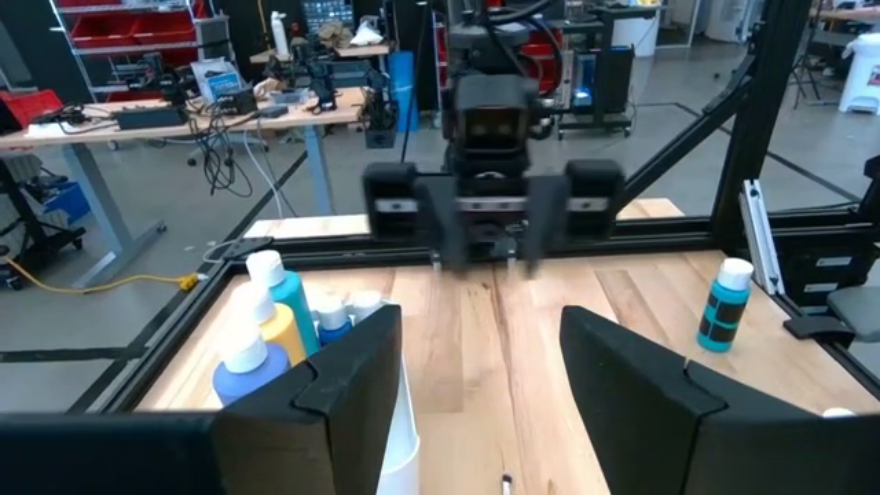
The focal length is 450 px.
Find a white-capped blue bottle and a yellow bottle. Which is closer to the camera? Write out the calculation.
White-capped blue bottle: pixel (729, 293), depth ≈ 44.2 cm
Yellow bottle: pixel (270, 314), depth ≈ 33.8 cm
Compare the depths: 33.8 < 44.2
Closer: yellow bottle
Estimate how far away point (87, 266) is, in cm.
243.1
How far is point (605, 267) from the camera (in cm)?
62.7
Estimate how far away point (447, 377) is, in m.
0.468
